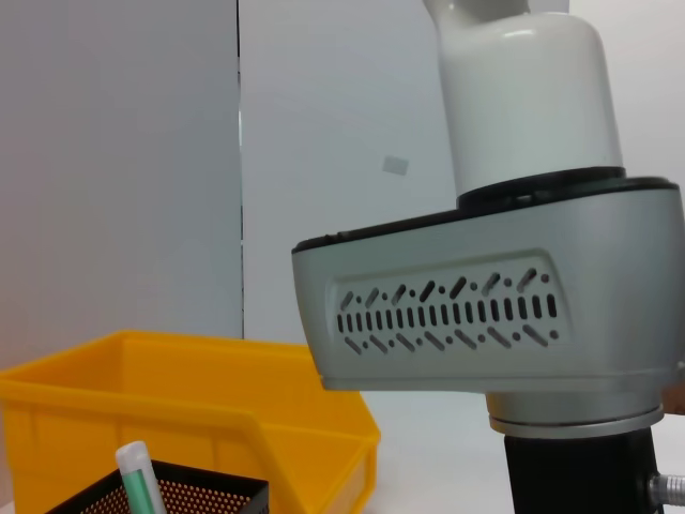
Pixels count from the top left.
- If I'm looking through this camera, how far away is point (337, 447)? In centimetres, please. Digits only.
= 47.1
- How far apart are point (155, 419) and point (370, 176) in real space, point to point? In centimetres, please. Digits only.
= 52.4
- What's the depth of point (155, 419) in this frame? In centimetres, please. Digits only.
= 37.0
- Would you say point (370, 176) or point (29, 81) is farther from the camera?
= point (370, 176)
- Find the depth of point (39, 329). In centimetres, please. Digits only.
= 52.2
